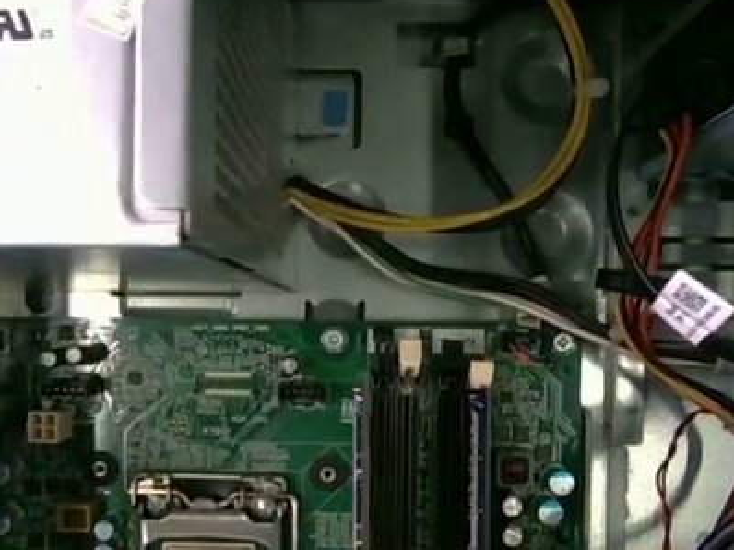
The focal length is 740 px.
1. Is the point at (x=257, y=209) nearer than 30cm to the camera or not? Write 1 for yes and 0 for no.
1
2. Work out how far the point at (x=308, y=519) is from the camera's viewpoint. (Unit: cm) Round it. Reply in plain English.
Approximately 23cm.
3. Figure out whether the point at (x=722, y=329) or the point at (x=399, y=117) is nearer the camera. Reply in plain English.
The point at (x=722, y=329) is the nearer one.
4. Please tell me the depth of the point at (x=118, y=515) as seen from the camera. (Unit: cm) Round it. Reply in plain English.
23cm, roughly.
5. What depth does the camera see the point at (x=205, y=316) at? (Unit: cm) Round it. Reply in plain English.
Depth: 24cm.
